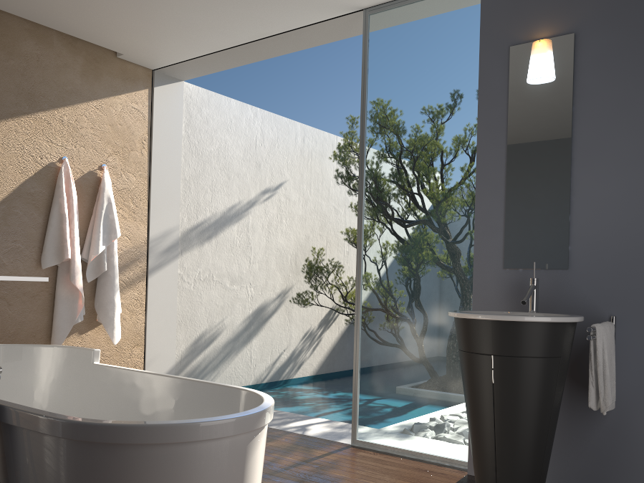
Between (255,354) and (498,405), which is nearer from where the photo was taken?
(498,405)

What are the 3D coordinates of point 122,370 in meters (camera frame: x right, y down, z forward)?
(-1.01, 0.65, 3.16)

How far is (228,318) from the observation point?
6517 mm

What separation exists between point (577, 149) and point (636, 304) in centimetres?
87

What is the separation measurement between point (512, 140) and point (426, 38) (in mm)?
991

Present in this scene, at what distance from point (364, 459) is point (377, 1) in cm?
300

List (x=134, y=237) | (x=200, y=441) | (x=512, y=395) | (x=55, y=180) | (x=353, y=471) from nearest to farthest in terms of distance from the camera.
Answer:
(x=200, y=441), (x=512, y=395), (x=353, y=471), (x=55, y=180), (x=134, y=237)

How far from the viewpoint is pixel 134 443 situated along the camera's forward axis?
6.30 feet

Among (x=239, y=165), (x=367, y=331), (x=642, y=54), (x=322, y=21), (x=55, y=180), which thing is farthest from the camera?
(x=239, y=165)

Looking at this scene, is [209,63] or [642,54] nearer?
[642,54]

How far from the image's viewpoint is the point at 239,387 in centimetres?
267

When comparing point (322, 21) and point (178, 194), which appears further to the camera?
point (178, 194)

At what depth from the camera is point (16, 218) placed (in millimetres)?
4786

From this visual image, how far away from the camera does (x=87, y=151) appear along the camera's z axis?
5.28 meters

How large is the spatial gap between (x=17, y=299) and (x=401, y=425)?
3.00 metres

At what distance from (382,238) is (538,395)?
1.67 metres

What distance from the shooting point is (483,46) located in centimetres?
382

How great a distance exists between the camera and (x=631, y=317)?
3.20m

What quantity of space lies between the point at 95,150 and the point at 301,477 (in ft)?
10.9

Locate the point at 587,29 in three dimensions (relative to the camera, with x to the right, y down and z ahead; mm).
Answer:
(1409, -1125, 3465)

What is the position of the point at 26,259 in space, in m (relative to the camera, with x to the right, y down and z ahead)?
(-2.26, 0.14, 4.83)

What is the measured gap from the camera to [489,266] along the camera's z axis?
3678 mm

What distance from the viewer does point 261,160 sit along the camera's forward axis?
6996 mm
